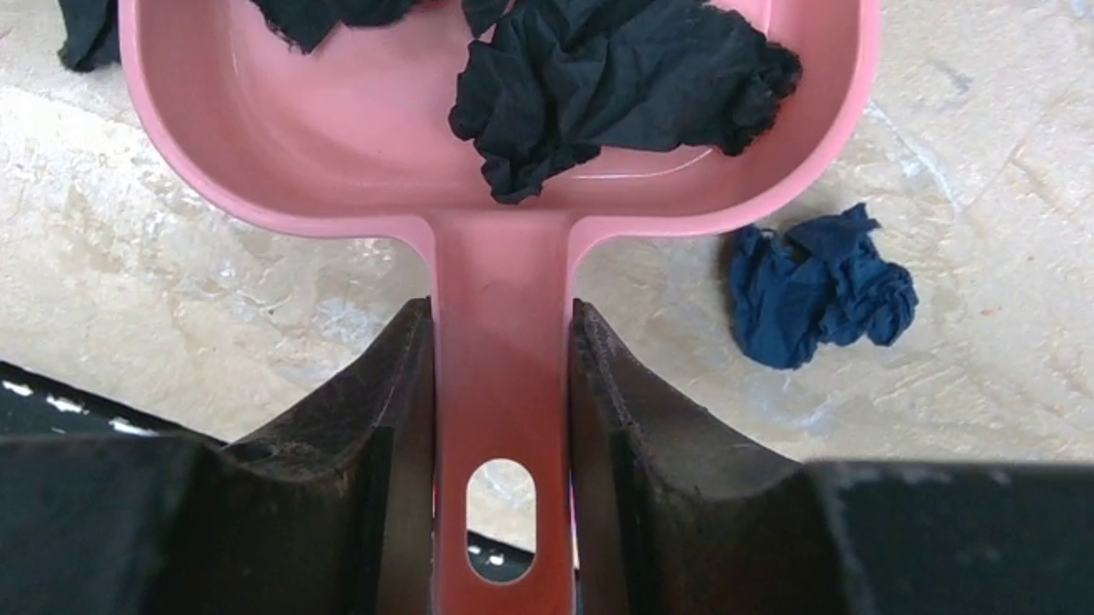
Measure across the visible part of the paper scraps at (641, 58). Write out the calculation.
Physical size ≈ 6.4 cm
Edge pixels: (456, 97), (761, 33)
Size in the image = √((761 - 456)² + (97 - 33)²) = 312 px
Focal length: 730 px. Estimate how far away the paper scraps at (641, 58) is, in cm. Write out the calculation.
Depth = focal length × physical size / size in the image = 730 × 6.4 / 312 = 15.0 cm
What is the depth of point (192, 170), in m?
0.129
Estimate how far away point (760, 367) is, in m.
0.226
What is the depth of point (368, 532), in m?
0.069
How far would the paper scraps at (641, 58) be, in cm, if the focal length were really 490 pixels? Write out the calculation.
Depth = focal length × physical size / size in the image = 490 × 6.4 / 312 = 10.1 cm
